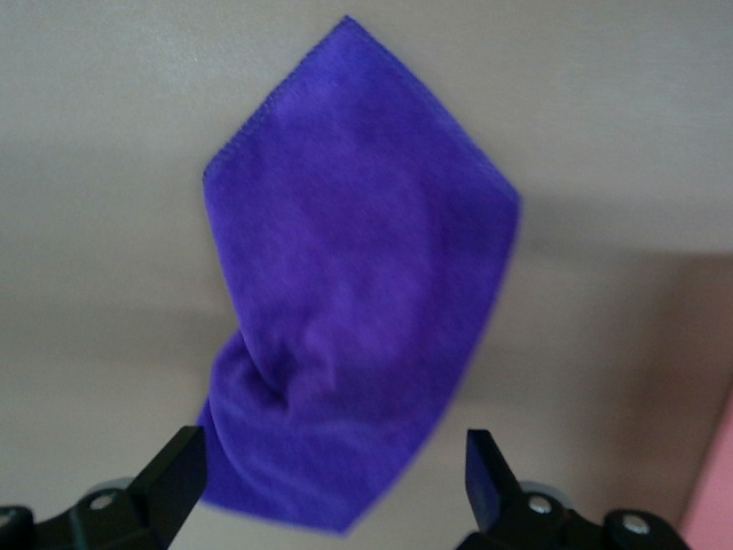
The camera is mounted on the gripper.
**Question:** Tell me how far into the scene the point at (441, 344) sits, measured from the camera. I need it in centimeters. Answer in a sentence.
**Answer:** The z-distance from the camera to the point at (441, 344) is 23.7 cm.

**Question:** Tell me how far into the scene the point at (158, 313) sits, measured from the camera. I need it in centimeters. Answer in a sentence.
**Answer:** The z-distance from the camera to the point at (158, 313) is 24.6 cm.

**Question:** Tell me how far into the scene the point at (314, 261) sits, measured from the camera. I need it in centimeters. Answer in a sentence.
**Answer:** The z-distance from the camera to the point at (314, 261) is 22.2 cm.

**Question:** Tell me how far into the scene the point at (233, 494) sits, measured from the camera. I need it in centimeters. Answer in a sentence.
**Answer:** The z-distance from the camera to the point at (233, 494) is 27.3 cm.

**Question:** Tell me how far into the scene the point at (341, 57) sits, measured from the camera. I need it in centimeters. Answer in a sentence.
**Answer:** The z-distance from the camera to the point at (341, 57) is 20.0 cm.

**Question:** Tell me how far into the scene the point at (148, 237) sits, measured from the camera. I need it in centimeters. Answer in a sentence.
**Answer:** The z-distance from the camera to the point at (148, 237) is 23.2 cm.

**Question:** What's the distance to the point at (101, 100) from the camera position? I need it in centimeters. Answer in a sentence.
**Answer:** The distance from the camera to the point at (101, 100) is 21.1 cm.

